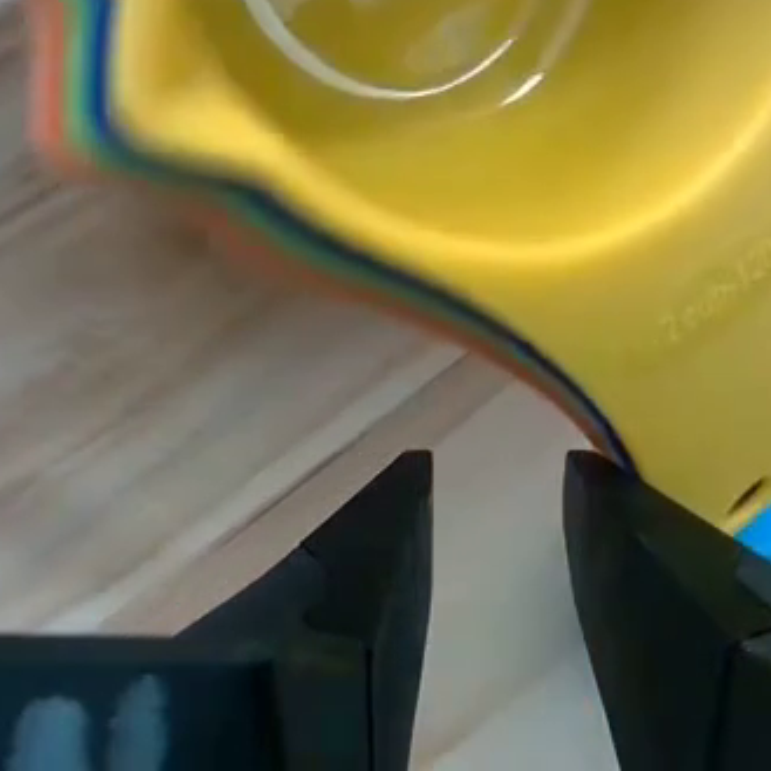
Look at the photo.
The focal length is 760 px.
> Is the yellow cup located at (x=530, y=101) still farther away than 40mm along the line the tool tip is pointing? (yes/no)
No.
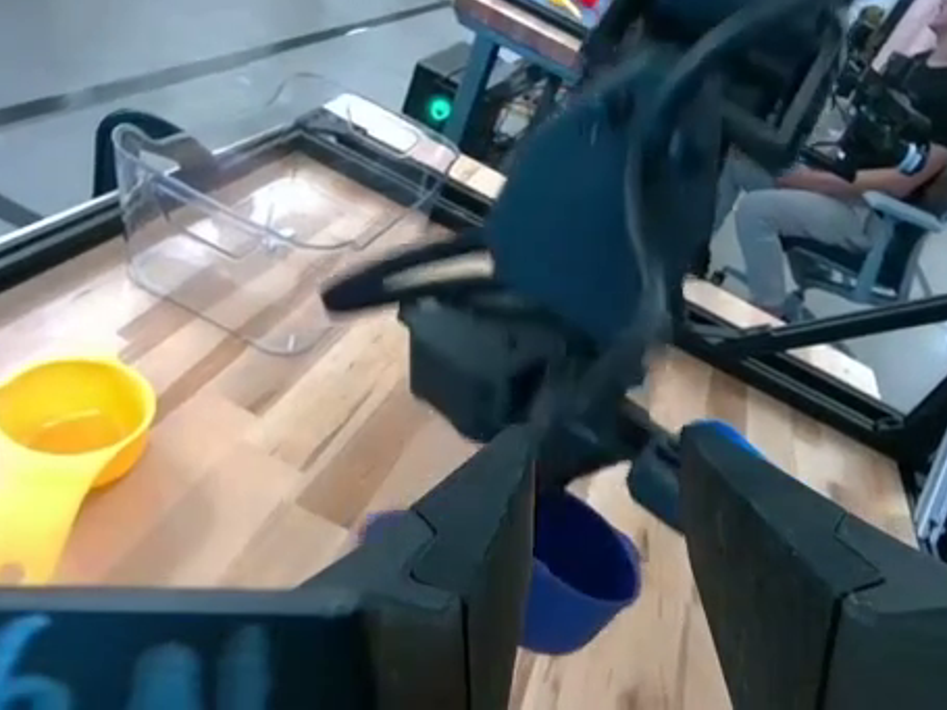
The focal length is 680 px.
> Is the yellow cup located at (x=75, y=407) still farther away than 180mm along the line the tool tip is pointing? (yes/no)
Yes.
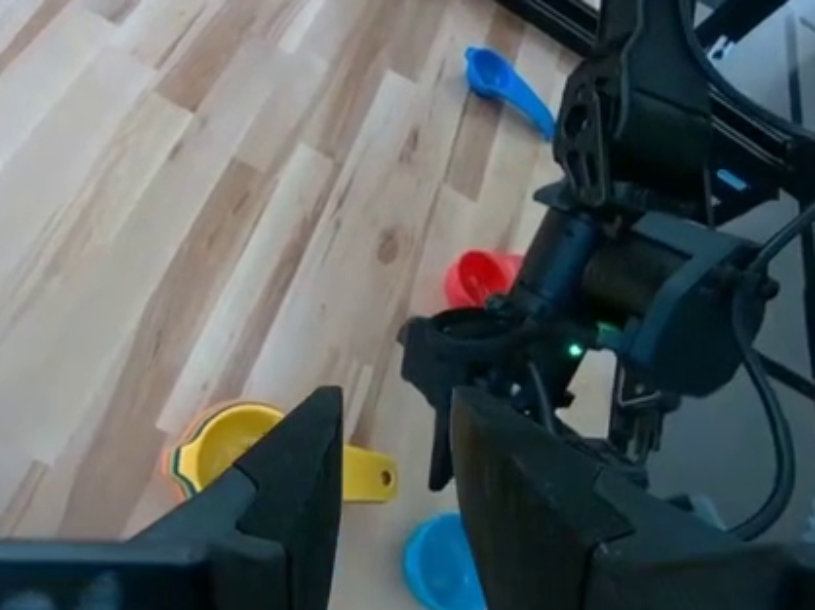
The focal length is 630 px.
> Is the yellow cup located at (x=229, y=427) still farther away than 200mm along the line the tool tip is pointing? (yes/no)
Yes.
